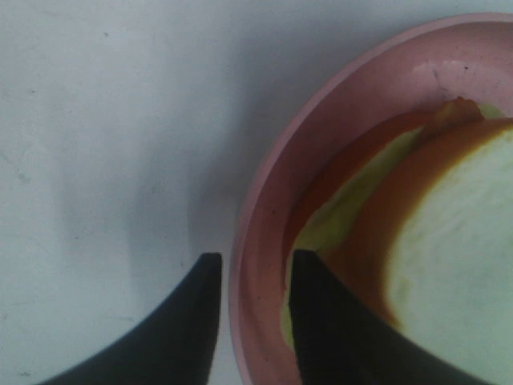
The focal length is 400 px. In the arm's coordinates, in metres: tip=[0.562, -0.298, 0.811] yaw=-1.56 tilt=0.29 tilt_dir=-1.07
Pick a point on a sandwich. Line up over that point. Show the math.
Sandwich: at (449, 241)
Where the gripper would land: (236, 248)
Offset right in the picture: about 0.070 m
Offset up in the picture: about 0.005 m
Picture right, in the arm's axes = (cos(yaw), sin(yaw)) = (cos(-1.56), sin(-1.56)) = (0.011, -1.000)
Picture up, in the arm's axes = (-sin(yaw), cos(yaw)) = (1.000, 0.011)
Move = offset right * picture right + offset up * picture up = 0.070 * (0.011, -1.000) + 0.005 * (1.000, 0.011) = (0.006, -0.070) m
Goal = tip + move = (0.562, -0.298) + (0.006, -0.070) = (0.568, -0.368) m
Length of the move = sqrt(0.006^2 + (-0.070)^2) = 0.070 m
Lined up before the move (within 0.02 m)? 0.070 >= 0.02, so no
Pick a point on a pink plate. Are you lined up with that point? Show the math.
Pink plate: at (264, 241)
Where the gripper would land: (236, 248)
Offset right in the picture: about 0.015 m
Offset up in the picture: about -0.004 m
Picture right, in the arm's axes = (cos(yaw), sin(yaw)) = (cos(-1.56), sin(-1.56)) = (0.011, -1.000)
Picture up, in the arm's axes = (-sin(yaw), cos(yaw)) = (1.000, 0.011)
Move = offset right * picture right + offset up * picture up = 0.015 * (0.011, -1.000) + (-0.004) * (1.000, 0.011) = (-0.004, -0.015) m
Goal = tip + move = (0.562, -0.298) + (-0.004, -0.015) = (0.558, -0.313) m
Length of the move = sqrt((-0.004)^2 + (-0.015)^2) = 0.016 m
Lined up (within 0.02 m)? 0.016 < 0.02, so yes
